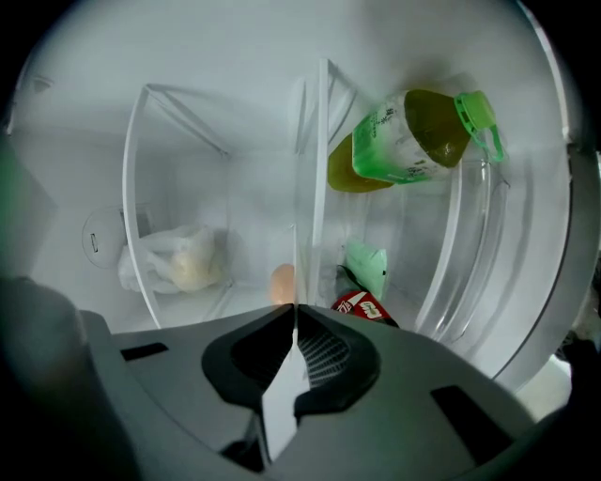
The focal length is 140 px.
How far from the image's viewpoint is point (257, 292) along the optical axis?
39.7cm

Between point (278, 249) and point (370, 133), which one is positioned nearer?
point (370, 133)

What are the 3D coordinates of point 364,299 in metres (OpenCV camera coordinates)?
(0.114, 0.108, 0.230)

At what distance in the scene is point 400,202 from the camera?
0.362 meters

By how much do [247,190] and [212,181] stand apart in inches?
4.22

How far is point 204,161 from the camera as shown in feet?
1.064

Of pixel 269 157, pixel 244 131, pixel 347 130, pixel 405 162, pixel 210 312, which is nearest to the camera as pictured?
pixel 405 162

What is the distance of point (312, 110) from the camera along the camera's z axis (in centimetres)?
15.9

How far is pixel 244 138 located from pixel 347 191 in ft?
0.840

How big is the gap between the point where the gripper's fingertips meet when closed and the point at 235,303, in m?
0.312

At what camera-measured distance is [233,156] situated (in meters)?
0.333

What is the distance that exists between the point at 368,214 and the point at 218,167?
434 millimetres

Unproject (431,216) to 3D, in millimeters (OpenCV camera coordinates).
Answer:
(329, -56, 281)

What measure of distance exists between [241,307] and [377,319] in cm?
31.1

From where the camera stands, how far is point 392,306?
0.326 metres

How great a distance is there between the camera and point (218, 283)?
1.124 ft

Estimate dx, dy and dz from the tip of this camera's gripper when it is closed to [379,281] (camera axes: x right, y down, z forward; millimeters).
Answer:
(160, 30, 141)

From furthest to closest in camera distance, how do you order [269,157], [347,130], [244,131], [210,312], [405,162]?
[269,157], [210,312], [244,131], [347,130], [405,162]

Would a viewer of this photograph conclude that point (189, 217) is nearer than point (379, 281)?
No

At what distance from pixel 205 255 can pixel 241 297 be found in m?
0.166

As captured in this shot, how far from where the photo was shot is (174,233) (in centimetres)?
24.0

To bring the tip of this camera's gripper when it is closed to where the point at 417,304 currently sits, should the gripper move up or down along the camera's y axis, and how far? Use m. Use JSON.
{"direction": "down", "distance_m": 0.125}

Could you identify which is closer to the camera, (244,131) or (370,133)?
(370,133)

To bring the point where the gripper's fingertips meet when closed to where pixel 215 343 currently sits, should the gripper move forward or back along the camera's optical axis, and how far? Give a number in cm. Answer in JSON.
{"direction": "back", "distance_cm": 5.9}

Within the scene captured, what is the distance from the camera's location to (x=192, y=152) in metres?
0.293

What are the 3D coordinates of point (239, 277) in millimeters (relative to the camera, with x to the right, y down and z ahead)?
(-191, 122, 417)

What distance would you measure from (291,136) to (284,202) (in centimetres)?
16.5
